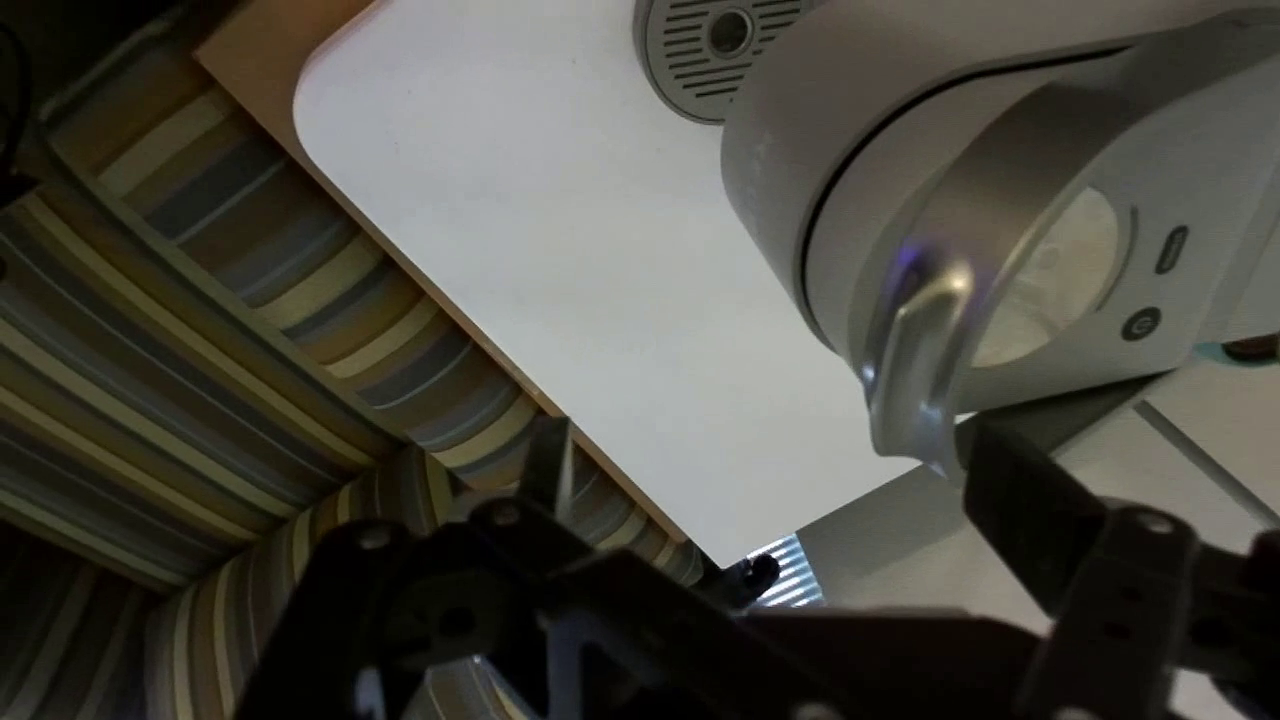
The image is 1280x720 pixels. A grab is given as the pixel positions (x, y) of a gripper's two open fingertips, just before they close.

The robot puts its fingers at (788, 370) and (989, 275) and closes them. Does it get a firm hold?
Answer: Yes

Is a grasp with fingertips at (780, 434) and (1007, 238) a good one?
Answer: No

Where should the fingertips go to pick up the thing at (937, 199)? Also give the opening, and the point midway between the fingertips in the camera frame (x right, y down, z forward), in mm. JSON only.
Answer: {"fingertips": [[809, 233], [961, 418]], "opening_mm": 88, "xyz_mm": [68, -7, 196]}

